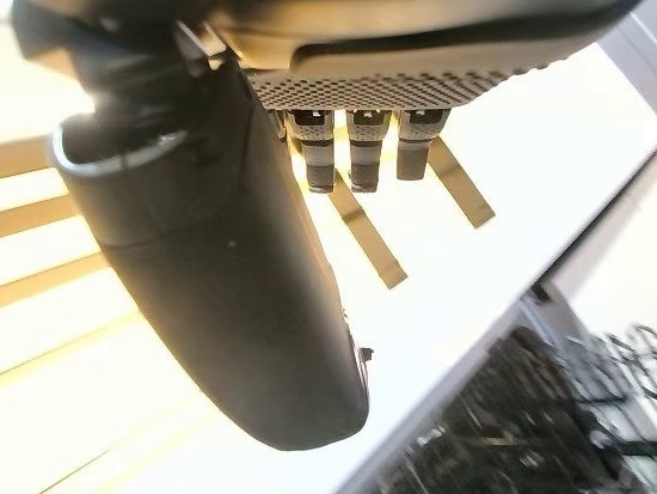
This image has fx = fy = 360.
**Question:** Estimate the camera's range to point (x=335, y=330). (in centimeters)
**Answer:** Estimated at 7.4 cm.

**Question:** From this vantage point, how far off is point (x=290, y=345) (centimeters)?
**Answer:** Somewhere near 6.8 cm.

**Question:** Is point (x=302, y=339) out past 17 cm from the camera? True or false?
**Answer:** false

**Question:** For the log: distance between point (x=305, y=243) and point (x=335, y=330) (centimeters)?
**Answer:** My estimate is 2.1 cm.

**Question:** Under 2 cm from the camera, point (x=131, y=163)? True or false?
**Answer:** false

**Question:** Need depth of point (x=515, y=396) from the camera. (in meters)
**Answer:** Depth: 0.428 m.

